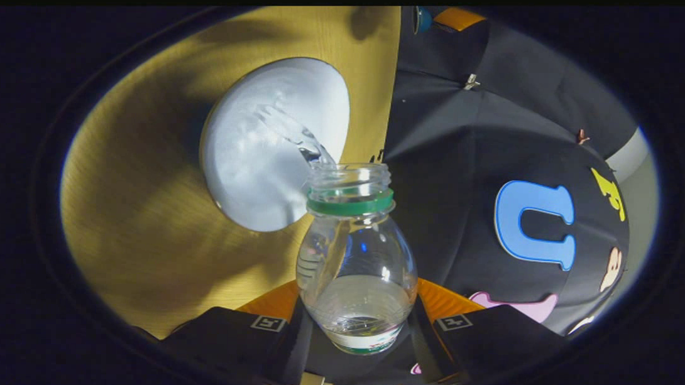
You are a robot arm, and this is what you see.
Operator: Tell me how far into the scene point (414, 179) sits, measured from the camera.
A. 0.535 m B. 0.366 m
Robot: A. 0.535 m
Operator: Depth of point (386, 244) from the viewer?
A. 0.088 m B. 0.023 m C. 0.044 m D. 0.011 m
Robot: A. 0.088 m
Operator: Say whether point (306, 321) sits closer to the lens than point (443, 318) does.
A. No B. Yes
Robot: A. No
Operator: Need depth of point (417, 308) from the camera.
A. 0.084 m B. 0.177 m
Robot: A. 0.084 m
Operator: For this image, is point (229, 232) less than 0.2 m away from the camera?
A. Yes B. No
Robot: A. Yes
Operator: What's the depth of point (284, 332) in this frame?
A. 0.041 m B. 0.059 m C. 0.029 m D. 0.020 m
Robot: B. 0.059 m
